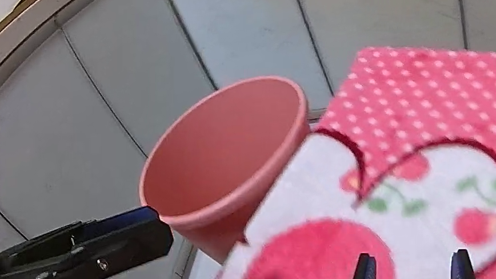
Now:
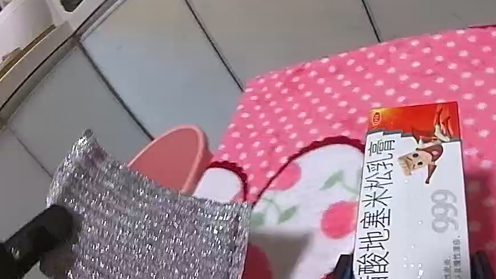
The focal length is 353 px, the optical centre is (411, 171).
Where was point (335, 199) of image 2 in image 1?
[468, 204]
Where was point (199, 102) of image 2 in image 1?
[267, 48]
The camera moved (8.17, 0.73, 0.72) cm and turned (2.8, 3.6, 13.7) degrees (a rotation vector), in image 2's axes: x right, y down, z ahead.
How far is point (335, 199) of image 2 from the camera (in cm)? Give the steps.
Match in image 1: (468, 204)
Lens distortion: small
With the camera's turn undone = (468, 204) rotated by (-2.8, -3.6, -13.7) degrees = (454, 209)
Parallax in x = 454 − 335 = 119 px
Pixels from centre = 454 − 411 = 43 px
Depth = (focal length × move right − pixels from centre × move ahead) / parallax = (353 × 8.17 − 43 × 0.72) / 119 = (2884.01 − 30.96) / 119 = 2853.05 / 119 = 24.0 cm
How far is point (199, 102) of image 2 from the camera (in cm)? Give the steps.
Match in image 1: (267, 48)
Lens distortion: too large to triangulate
Depth by eye ≈ 85.5 cm
